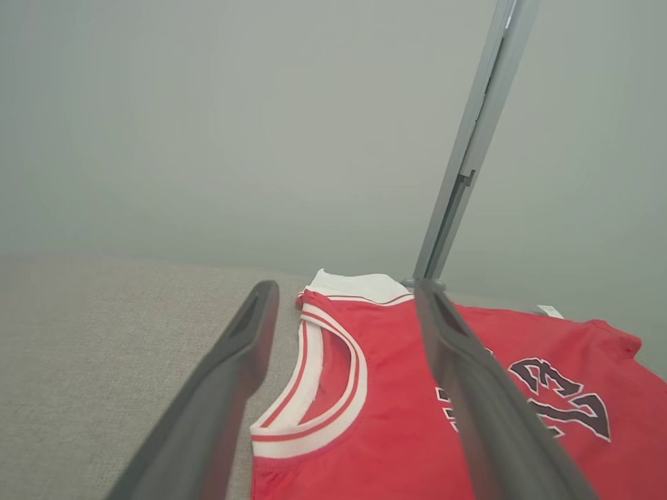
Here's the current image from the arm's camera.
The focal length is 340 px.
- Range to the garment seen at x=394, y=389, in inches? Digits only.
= 10.4
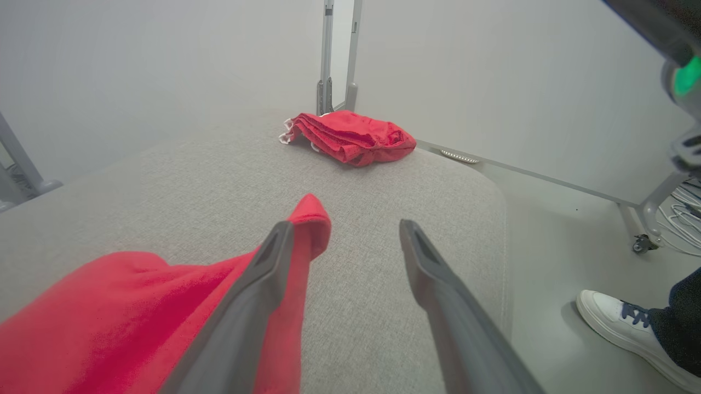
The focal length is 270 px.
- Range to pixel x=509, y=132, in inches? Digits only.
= 33.8
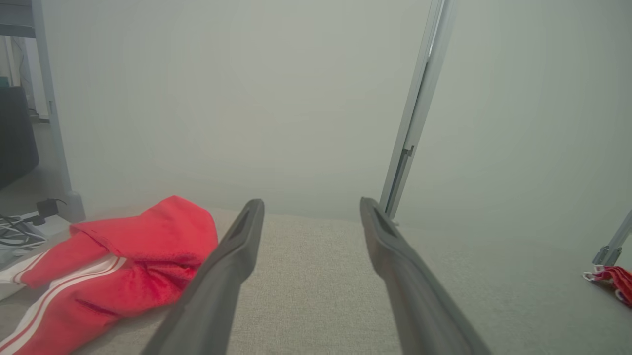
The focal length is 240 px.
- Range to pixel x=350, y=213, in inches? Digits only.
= 31.7
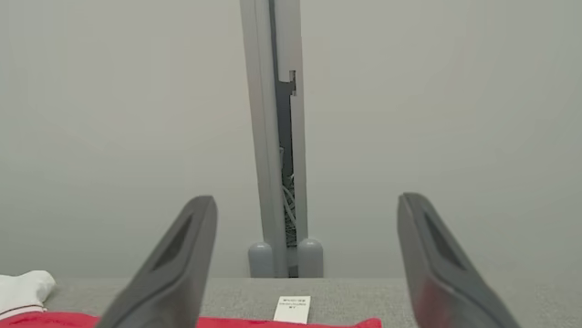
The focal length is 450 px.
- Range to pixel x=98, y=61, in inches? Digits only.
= 23.7
